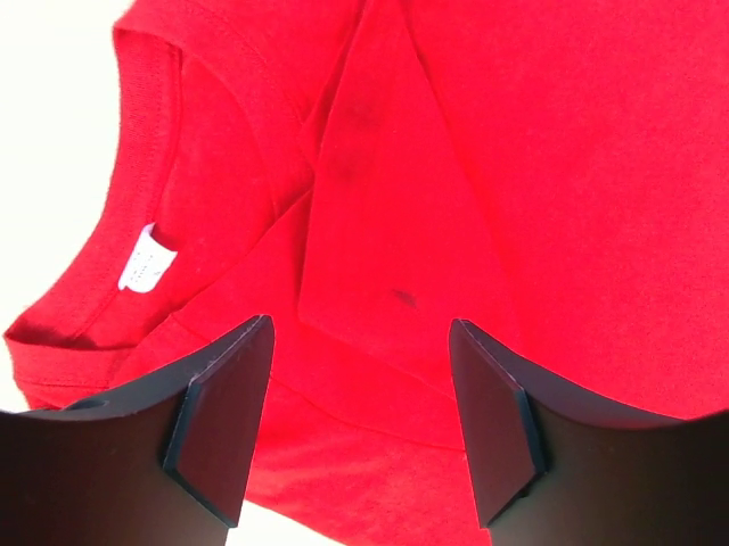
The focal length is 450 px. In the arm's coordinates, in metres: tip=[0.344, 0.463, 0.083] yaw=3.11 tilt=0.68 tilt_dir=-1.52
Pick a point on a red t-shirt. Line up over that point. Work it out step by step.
Red t-shirt: pixel (366, 173)
Spot straight below the gripper: (366, 291)
Gap right in the picture ~ -0.001 m
Gap up in the picture ~ 0.051 m
Picture right, in the arm's axes = (cos(yaw), sin(yaw)) = (cos(3.11), sin(3.11)) = (-1.000, 0.032)
Picture up, in the arm's axes = (-sin(yaw), cos(yaw)) = (-0.032, -1.000)
Move = gap right * picture right + gap up * picture up = -0.001 * (-1.000, 0.032) + 0.051 * (-0.032, -1.000) = (-0.001, -0.051) m
New position = tip + move = (0.344, 0.463) + (-0.001, -0.051) = (0.343, 0.412) m
Distance to move = sqrt((-0.001)**2 + (-0.051)**2) = 0.051 m
Lined up already (within 0.02 m)? 0.051 >= 0.02, so no
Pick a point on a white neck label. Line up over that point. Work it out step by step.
White neck label: pixel (150, 258)
Spot straight below the gripper: (366, 291)
Gap right in the picture ~ -0.092 m
Gap up in the picture ~ 0.015 m
Picture right, in the arm's axes = (cos(yaw), sin(yaw)) = (cos(3.11), sin(3.11)) = (-1.000, 0.032)
Picture up, in the arm's axes = (-sin(yaw), cos(yaw)) = (-0.032, -1.000)
Move = gap right * picture right + gap up * picture up = -0.092 * (-1.000, 0.032) + 0.015 * (-0.032, -1.000) = (0.092, -0.018) m
New position = tip + move = (0.344, 0.463) + (0.092, -0.018) = (0.436, 0.445) m
Distance to move = sqrt(0.092**2 + (-0.018)**2) = 0.094 m
Lined up already (within 0.02 m)? 0.094 >= 0.02, so no
